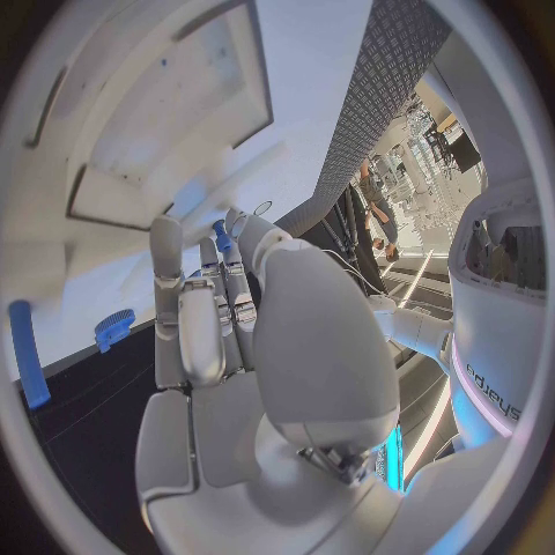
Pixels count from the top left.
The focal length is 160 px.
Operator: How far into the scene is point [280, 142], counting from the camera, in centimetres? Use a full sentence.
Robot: The depth of point [280, 142] is 8.8cm.
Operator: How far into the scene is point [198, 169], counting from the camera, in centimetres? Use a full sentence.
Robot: The depth of point [198, 169] is 5.2cm.
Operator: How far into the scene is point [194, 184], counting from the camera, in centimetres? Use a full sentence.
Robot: The depth of point [194, 184] is 6.2cm.
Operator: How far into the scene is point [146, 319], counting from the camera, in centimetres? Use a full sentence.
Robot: The depth of point [146, 319] is 25.8cm.
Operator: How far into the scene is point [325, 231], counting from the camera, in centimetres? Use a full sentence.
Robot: The depth of point [325, 231] is 68.6cm.
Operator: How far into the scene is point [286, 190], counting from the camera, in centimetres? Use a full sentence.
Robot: The depth of point [286, 190] is 16.4cm.
